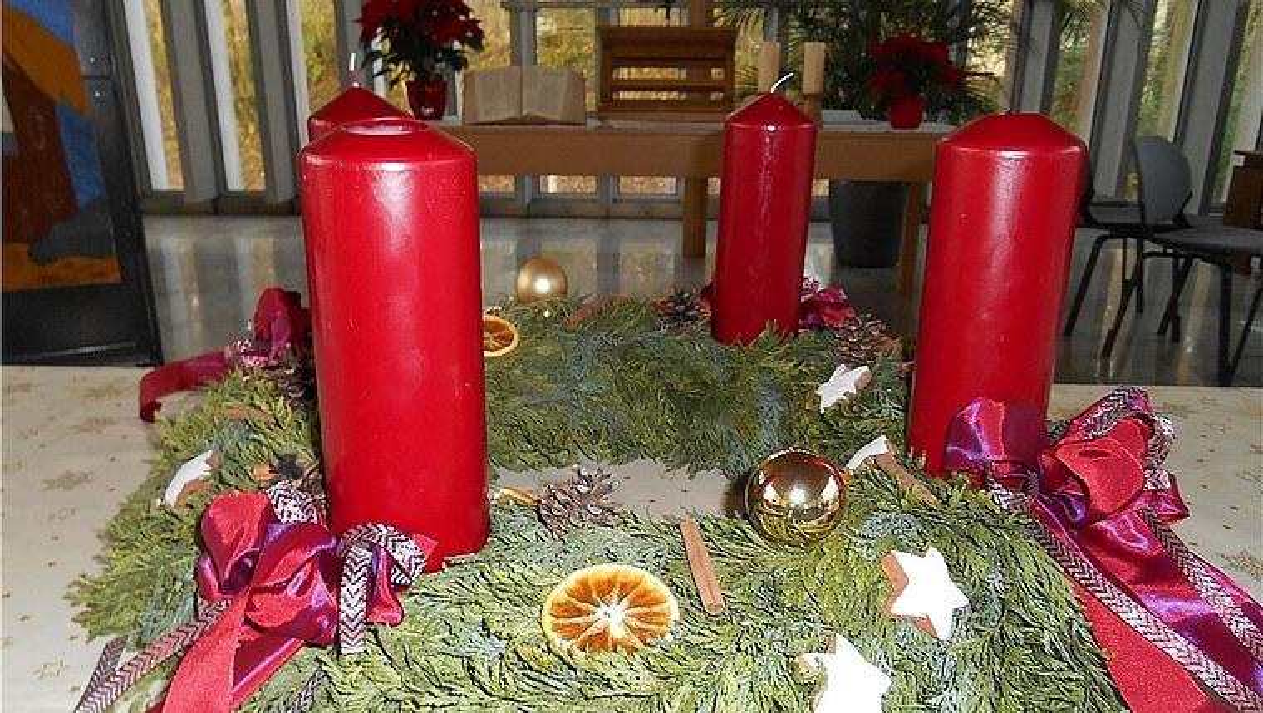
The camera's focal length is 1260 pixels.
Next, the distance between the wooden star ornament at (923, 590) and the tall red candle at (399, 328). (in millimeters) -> My estimate is 256 mm.
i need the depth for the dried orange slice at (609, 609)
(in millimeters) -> 549 mm from the camera.
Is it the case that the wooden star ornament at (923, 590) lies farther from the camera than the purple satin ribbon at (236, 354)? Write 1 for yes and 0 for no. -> 0
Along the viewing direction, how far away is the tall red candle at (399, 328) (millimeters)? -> Maybe 547 mm.
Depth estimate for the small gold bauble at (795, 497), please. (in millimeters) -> The camera is 579 mm from the small gold bauble at (795, 497).
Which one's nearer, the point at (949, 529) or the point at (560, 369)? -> The nearer one is the point at (949, 529).
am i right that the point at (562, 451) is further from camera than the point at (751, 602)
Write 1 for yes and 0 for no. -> 1
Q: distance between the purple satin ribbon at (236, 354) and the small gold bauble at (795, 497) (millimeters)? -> They're about 447 mm apart.
